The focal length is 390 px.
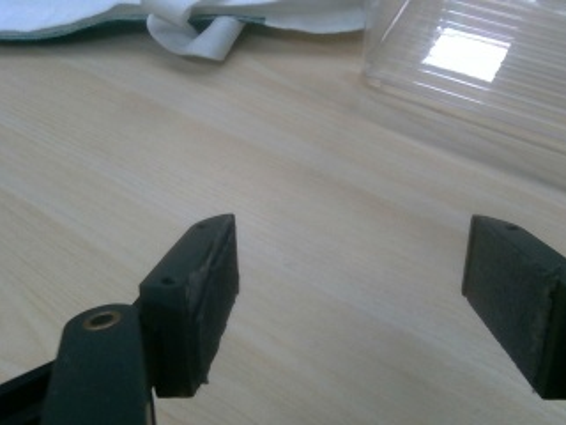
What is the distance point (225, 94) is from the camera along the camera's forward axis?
217mm

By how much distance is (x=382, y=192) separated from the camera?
0.571 feet

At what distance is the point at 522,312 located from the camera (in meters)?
0.074

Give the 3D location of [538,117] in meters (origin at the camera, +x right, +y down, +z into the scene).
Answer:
(0.130, -0.048, 0.183)

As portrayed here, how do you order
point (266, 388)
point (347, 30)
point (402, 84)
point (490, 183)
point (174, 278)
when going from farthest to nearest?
point (347, 30), point (402, 84), point (490, 183), point (266, 388), point (174, 278)

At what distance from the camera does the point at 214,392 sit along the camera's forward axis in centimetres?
14.3

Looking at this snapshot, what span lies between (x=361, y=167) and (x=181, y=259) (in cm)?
12.4

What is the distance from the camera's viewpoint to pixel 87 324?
0.066 meters

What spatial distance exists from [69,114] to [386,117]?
0.174 m

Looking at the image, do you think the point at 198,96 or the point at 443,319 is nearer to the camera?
the point at 443,319

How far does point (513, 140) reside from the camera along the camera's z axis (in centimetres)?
17.9

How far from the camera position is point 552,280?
6.6cm

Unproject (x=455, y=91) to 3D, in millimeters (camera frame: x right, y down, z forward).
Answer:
(93, -65, 199)

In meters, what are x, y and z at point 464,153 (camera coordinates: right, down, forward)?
(0.088, -0.029, 0.179)

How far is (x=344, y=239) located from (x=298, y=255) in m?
0.021

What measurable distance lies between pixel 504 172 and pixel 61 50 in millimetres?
269

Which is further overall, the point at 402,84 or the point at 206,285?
the point at 402,84

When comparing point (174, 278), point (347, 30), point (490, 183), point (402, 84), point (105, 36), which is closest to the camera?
point (174, 278)

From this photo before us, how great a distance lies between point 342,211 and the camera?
0.172 meters

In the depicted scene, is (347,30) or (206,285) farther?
(347,30)

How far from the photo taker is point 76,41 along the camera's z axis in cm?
25.5

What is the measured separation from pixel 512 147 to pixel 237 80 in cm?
15.0

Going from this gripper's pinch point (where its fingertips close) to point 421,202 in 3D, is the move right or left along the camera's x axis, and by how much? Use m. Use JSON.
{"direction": "right", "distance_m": 0.044}

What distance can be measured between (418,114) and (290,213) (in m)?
0.086

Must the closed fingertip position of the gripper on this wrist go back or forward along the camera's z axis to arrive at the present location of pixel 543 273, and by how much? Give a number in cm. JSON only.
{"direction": "back", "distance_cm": 4.3}

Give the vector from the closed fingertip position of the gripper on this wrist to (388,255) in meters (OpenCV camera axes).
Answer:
(0.026, 0.012, 0.047)

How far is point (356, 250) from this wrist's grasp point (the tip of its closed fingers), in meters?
0.053
